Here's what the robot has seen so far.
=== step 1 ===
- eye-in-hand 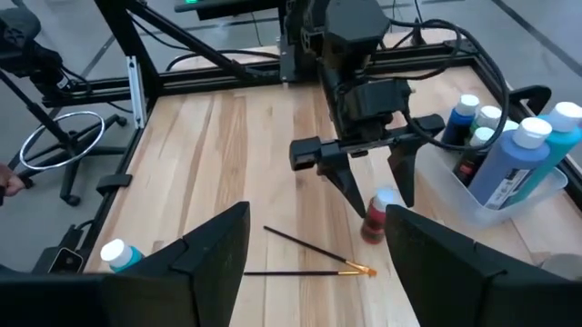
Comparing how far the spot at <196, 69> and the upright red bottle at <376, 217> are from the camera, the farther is the spot at <196, 69>.
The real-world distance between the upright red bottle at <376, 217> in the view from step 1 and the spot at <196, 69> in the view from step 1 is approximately 57.6 cm.
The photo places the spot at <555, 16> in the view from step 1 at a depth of 245.1 cm.
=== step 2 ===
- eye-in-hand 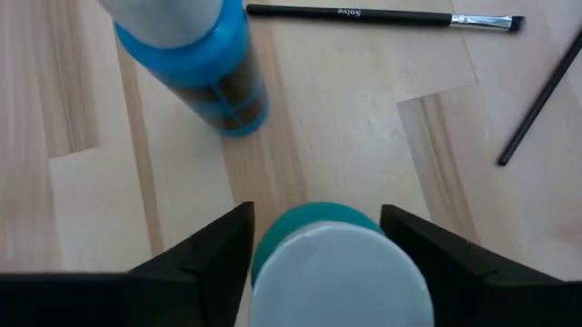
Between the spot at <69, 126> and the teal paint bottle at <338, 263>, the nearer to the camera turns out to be the teal paint bottle at <338, 263>.
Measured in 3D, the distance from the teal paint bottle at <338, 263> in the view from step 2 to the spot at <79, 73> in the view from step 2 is 17.2 cm.
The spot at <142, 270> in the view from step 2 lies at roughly 6.1 cm from the camera.
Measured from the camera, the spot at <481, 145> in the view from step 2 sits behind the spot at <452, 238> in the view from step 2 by 6.9 cm.
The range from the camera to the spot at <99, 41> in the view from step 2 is 15.8 cm.
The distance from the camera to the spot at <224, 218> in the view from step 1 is 8.9 cm.
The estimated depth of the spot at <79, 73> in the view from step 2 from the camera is 15.5 cm.
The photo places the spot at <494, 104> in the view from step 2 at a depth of 14.7 cm.
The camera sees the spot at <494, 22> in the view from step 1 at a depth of 248.0 cm.
